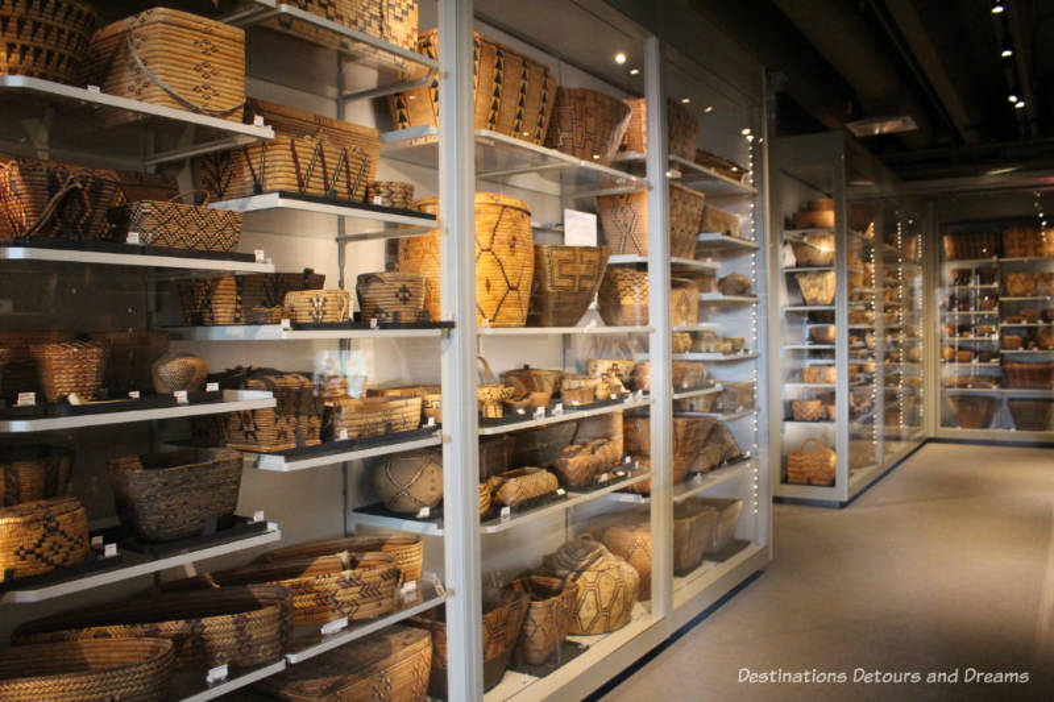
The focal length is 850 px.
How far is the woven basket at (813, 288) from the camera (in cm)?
729.7
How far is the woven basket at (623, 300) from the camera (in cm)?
407.4
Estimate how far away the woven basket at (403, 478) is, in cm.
289.1
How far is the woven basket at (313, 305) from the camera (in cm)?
248.2
